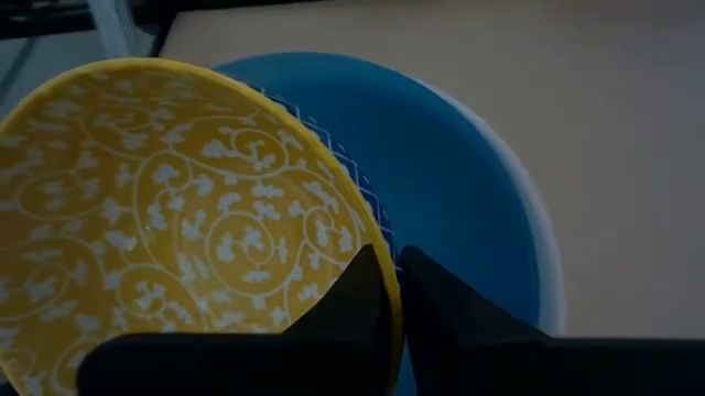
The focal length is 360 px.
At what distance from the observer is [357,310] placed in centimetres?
6.6

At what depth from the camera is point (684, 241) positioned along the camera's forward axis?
184mm

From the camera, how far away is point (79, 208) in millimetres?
125

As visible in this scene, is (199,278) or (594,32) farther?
(594,32)

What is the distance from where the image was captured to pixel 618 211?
197 millimetres

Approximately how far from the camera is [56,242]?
12.3 centimetres

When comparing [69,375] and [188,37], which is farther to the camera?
[188,37]

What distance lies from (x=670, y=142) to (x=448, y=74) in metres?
0.139

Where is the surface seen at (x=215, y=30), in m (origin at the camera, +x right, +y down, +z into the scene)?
(-0.129, -0.158, 0.330)

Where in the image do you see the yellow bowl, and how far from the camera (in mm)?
(165,220), 137 mm

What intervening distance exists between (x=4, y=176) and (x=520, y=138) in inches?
9.67

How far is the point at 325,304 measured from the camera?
6.9 cm

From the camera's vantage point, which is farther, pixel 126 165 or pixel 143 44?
pixel 143 44

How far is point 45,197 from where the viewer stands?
11.8 cm

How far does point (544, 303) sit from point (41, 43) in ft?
1.762

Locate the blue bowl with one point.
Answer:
(463, 198)

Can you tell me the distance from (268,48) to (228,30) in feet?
0.167

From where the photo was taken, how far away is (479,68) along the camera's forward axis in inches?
10.04

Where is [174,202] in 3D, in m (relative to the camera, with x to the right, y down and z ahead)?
(-0.069, 0.001, 0.136)
